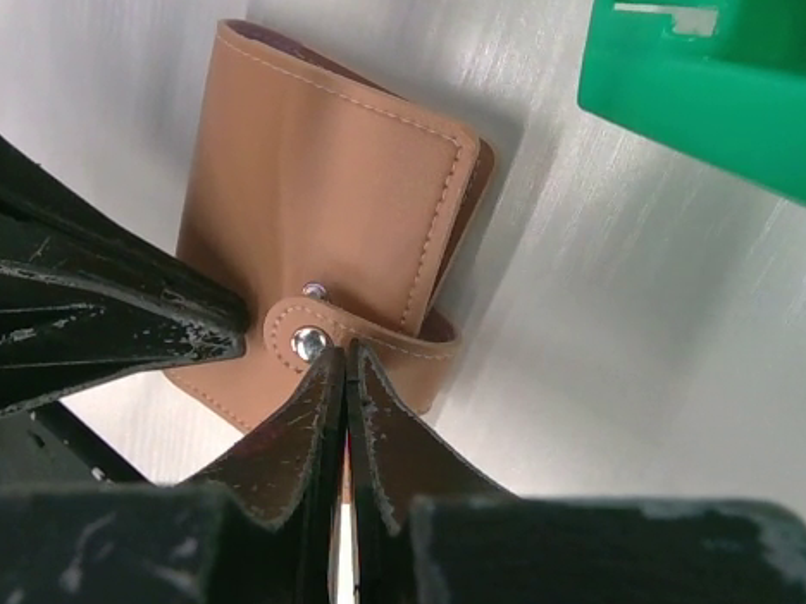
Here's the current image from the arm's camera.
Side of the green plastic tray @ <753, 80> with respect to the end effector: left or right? Right
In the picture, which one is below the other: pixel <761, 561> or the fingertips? Pixel <761, 561>
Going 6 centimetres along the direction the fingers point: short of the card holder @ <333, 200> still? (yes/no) No
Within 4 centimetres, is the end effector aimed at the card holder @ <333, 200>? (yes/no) Yes
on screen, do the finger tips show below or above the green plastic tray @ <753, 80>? Below
